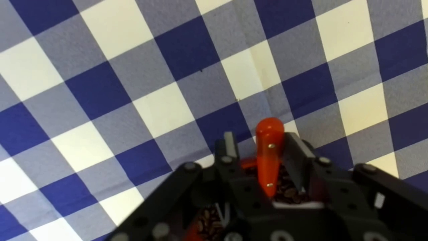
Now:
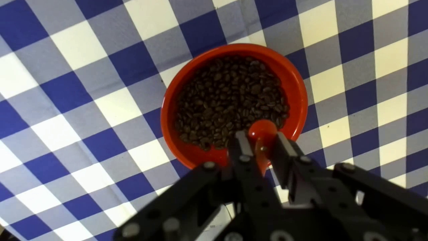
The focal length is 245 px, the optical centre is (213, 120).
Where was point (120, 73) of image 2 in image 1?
[129, 173]
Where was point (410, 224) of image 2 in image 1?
on the gripper
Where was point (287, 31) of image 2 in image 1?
[324, 120]
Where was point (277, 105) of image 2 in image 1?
hidden
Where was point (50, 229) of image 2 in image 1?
out of view
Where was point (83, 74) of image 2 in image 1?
[87, 176]
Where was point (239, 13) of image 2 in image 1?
[266, 104]
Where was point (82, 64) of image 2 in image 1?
[86, 165]
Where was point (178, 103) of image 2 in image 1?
hidden
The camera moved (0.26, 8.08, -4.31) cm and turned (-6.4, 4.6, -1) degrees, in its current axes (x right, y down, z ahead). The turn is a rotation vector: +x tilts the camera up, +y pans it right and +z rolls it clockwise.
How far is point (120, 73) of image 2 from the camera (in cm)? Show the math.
In image 1: (129, 173)
Lens distortion: small
Corrected for the turn = (129, 173) rotated by (6.4, -4.6, 1) degrees = (107, 144)
Disparity in y = 144 - 73 = 71 px
Pixels from centre = 144 - 120 = 24 px
Depth = (focal length * move down - pixels from centre * move ahead) / disparity = (245 * 8.08 - 24 * (-4.31)) / 71 = (1979.6 - (-103.44)) / 71 = 2083.04 / 71 = 29.3 cm
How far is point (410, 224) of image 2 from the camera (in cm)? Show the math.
In image 1: it moves with the camera, so can't triangulate
Depth by eye ≈ 9.6 cm
